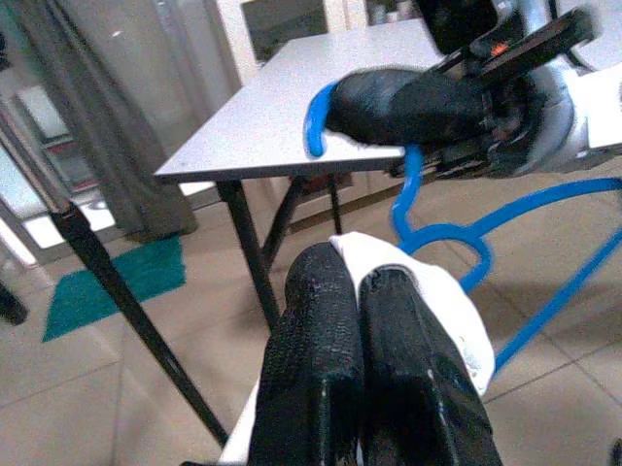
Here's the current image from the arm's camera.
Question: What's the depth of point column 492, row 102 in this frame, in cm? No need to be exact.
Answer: 17 cm

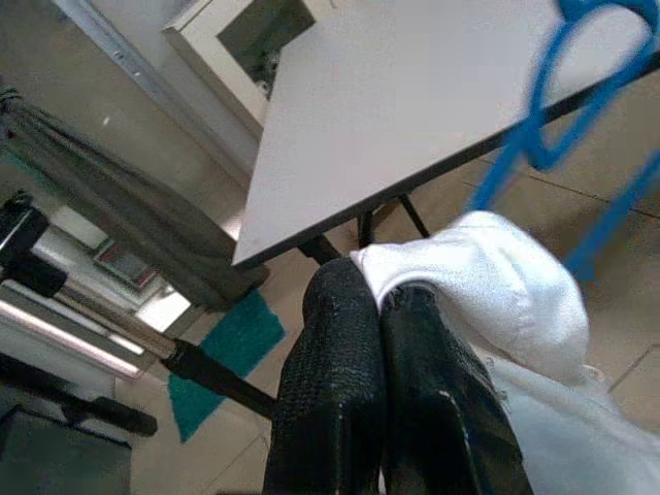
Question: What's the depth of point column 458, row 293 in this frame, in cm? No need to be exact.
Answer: 9 cm

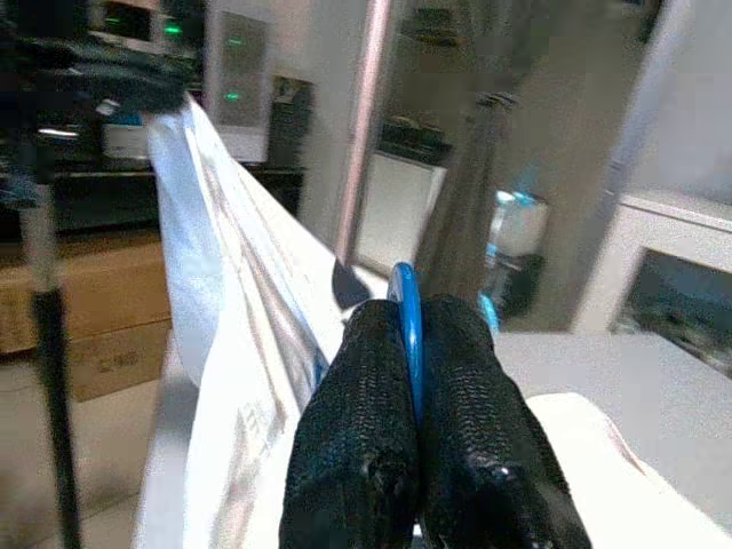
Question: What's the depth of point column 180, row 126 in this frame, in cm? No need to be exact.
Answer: 25 cm

